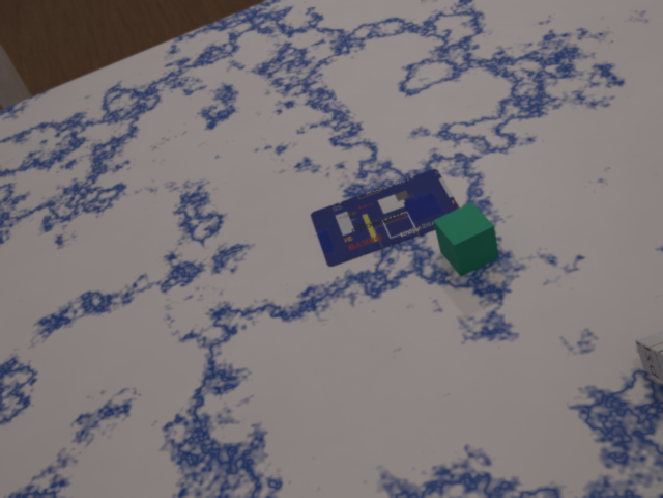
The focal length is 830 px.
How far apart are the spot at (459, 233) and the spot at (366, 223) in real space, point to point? 7.8 cm
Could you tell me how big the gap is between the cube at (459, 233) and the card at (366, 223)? 1.6 cm
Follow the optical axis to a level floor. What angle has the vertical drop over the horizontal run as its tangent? 41 degrees
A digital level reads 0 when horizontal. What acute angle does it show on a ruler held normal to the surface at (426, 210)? 90 degrees
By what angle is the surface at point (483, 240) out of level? 90 degrees
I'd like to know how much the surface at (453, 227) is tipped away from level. 0 degrees
